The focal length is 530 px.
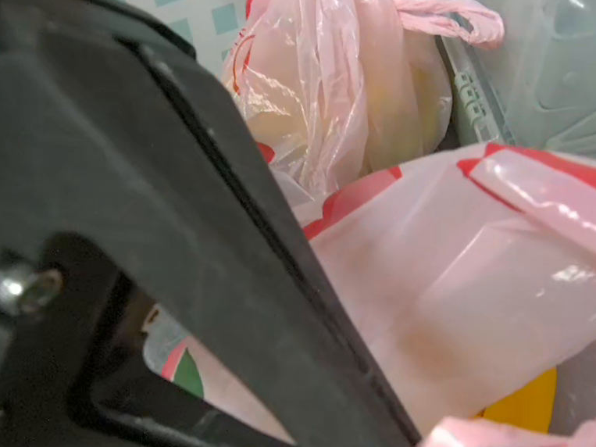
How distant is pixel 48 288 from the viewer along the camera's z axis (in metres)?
0.070

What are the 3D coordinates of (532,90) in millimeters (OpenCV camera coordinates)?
(145, -75, 322)

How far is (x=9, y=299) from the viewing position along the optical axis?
6.7 centimetres

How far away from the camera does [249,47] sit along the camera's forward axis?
1.464ft

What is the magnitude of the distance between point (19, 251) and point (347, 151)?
34.7 centimetres

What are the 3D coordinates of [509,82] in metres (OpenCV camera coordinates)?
(0.142, -0.086, 0.350)

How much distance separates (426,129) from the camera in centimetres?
47.8

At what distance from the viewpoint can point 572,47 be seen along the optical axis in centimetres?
30.0

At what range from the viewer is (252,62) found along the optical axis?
44.1cm

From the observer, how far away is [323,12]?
0.398 meters

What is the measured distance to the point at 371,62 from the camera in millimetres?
408

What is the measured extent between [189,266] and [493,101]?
0.357 meters

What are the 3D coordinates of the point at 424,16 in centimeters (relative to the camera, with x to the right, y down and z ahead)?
(9.9, -14.5, 41.7)

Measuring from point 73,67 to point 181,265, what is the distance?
24mm

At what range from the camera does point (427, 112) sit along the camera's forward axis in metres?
0.473
